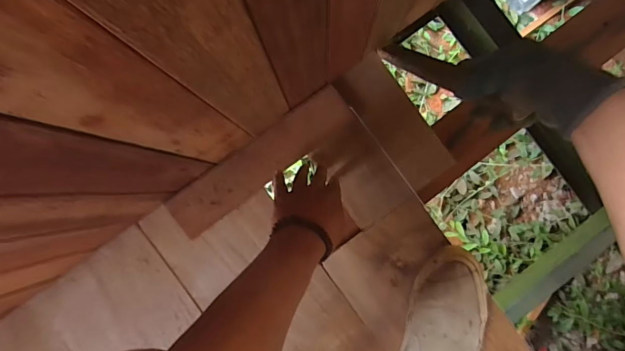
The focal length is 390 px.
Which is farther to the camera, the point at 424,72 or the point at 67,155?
the point at 424,72

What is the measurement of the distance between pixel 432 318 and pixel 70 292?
1.639ft

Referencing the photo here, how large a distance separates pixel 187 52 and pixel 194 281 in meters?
0.407

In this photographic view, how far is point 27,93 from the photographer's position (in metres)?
0.196

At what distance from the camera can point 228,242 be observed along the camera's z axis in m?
0.582

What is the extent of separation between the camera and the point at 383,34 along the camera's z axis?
1.813ft

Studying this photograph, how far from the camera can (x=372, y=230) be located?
0.575 metres

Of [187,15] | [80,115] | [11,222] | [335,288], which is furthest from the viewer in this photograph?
[335,288]

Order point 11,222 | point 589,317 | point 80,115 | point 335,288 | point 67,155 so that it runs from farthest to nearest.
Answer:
point 589,317 → point 335,288 → point 11,222 → point 67,155 → point 80,115

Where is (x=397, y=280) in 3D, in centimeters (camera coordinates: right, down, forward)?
(12.7, 15.4, 56.8)

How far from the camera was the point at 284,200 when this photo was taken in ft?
1.594

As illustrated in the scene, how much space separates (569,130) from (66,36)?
373mm

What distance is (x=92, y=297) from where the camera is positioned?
1.908 ft

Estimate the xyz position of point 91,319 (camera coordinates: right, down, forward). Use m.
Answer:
(-0.302, 0.199, 0.581)

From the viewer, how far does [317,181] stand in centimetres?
53.4

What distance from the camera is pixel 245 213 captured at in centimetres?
58.7

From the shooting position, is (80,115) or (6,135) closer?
(6,135)

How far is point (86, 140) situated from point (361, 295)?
41.6 cm

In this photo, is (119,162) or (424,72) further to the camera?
(424,72)

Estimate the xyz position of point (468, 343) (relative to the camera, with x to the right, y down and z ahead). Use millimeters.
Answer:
(209, 224, 510)

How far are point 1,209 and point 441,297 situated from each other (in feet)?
1.556

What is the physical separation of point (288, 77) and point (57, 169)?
0.233 m

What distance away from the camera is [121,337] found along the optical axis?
576 mm
